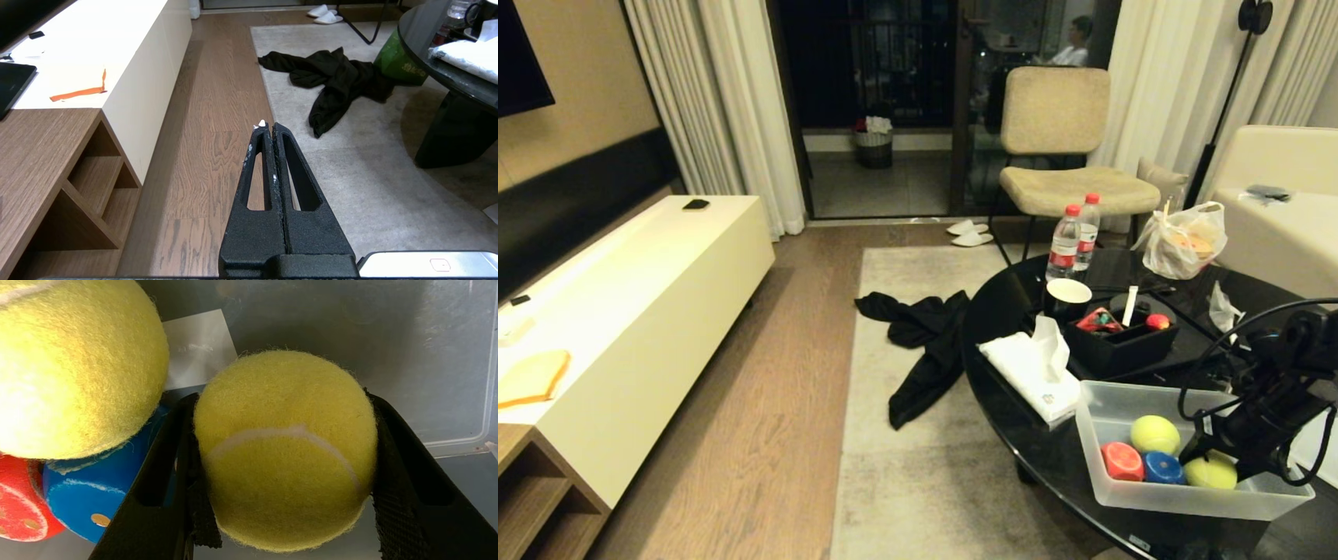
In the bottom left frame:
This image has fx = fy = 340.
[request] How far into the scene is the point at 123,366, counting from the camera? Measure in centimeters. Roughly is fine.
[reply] 10
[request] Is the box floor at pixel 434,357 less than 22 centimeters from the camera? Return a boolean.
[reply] True
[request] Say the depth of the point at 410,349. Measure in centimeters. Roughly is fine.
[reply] 14
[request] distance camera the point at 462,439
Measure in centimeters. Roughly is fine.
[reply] 16
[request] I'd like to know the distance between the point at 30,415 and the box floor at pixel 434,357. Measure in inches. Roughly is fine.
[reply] 6
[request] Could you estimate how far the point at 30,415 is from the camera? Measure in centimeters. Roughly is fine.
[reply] 9
